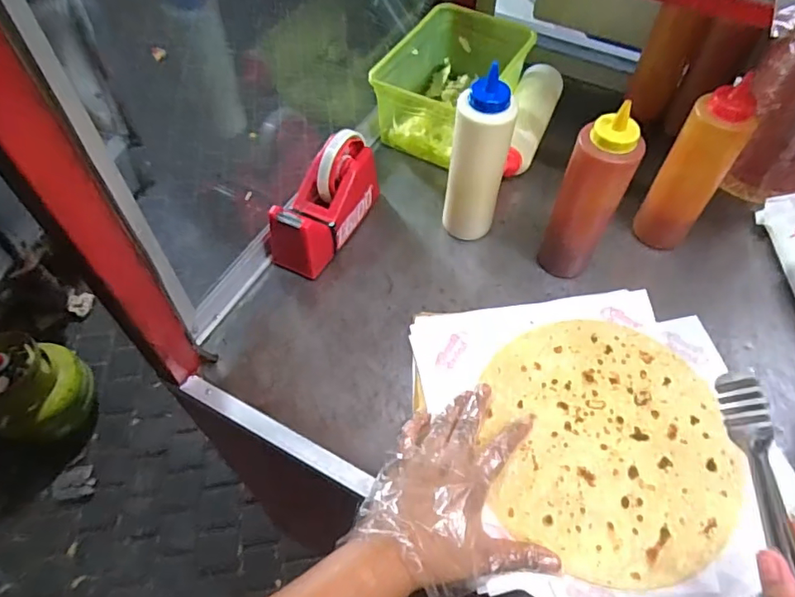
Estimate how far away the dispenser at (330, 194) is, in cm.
61.3
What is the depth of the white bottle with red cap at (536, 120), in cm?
71.4
